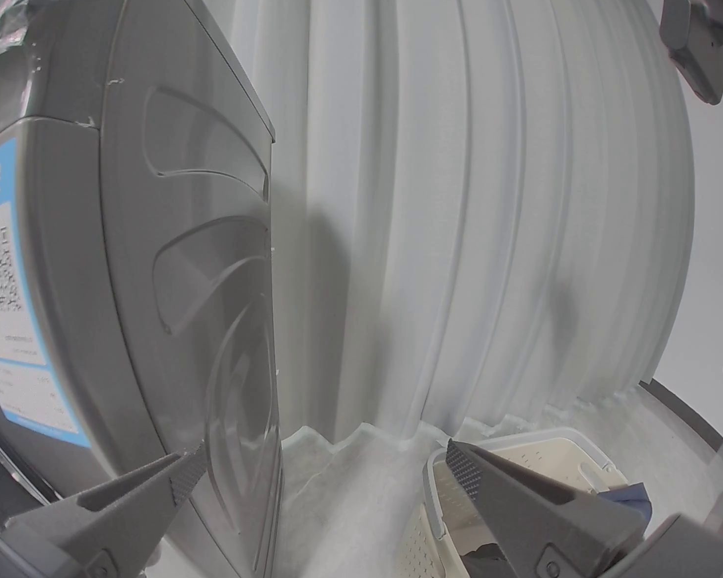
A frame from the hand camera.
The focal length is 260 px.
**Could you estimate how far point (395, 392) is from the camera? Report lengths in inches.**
Roughly 29.6 in from the viewpoint.

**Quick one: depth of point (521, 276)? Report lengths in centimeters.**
It's about 74.5 cm away.

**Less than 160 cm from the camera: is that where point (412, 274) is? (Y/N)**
Y

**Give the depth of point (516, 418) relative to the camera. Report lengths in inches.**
About 35.5 in.

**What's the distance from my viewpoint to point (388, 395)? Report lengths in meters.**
Point (388, 395) sits about 0.765 m away.

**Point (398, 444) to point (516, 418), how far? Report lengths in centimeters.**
I get 53.1 cm.

